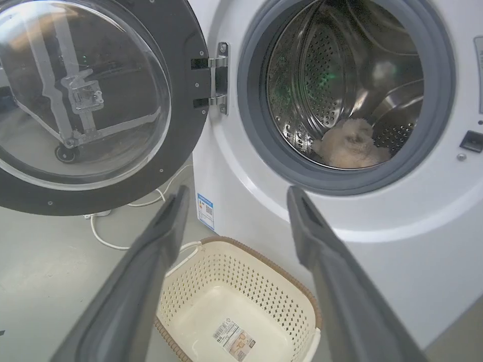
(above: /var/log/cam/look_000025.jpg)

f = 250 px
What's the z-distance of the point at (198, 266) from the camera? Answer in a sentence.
The depth at the point at (198, 266) is 576 millimetres.
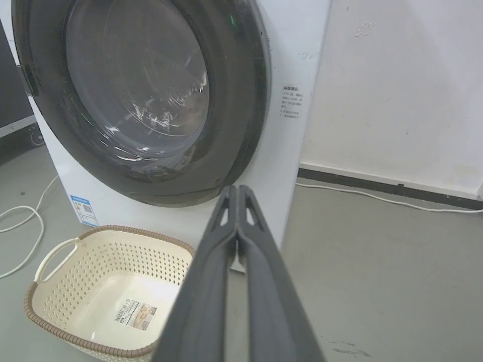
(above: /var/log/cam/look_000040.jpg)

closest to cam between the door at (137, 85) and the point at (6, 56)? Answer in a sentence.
In the comparison between the door at (137, 85) and the point at (6, 56), the closer to the camera is the door at (137, 85).
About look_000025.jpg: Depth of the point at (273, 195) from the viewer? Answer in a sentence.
The point at (273, 195) sits 543 millimetres from the camera.
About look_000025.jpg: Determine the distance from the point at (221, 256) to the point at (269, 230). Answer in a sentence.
Going straight from the point at (221, 256) to the point at (269, 230) covers 136 millimetres.
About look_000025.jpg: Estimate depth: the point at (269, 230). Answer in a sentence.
The camera is separated from the point at (269, 230) by 567 millimetres.
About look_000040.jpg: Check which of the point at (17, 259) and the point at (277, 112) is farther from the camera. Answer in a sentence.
Out of the point at (17, 259) and the point at (277, 112), the one further from the camera is the point at (17, 259).
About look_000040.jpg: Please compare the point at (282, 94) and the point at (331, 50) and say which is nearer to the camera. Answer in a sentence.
The nearer to the camera, of the point at (282, 94) and the point at (331, 50), is the point at (282, 94).
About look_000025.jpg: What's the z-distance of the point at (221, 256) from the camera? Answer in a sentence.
Relative to the camera, the point at (221, 256) sits at a depth of 595 millimetres.
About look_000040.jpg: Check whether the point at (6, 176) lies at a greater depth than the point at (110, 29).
yes
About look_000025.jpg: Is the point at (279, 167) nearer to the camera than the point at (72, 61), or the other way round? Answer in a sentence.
The nearer to the camera, of the point at (72, 61) and the point at (279, 167), is the point at (72, 61).
